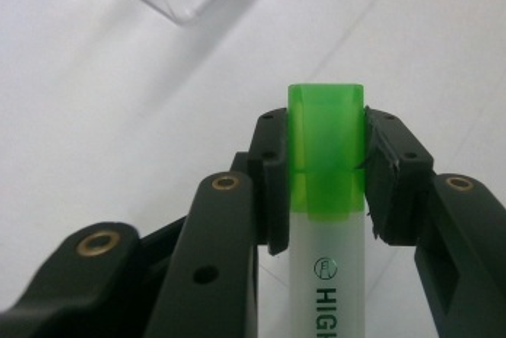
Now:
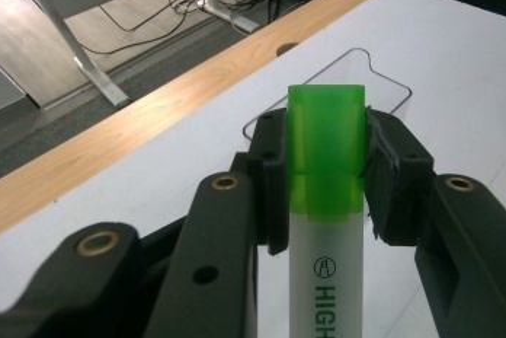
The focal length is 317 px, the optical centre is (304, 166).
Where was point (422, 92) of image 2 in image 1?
out of view
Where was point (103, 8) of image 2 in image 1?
out of view
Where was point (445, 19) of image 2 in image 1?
out of view
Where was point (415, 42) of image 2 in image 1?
out of view
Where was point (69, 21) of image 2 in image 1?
out of view
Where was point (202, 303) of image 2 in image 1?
on the gripper
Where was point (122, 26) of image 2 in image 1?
out of view
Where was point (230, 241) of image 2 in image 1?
on the gripper
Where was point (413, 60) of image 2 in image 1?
out of view
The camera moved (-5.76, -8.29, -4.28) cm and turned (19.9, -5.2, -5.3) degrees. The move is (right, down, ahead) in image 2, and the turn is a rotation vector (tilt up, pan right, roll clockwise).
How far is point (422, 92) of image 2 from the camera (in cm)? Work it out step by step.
Match in image 1: out of view, so can't triangulate
Depth ≈ 37.6 cm
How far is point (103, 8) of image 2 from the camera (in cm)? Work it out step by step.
Match in image 1: out of view, so can't triangulate
Depth ≈ 189.1 cm
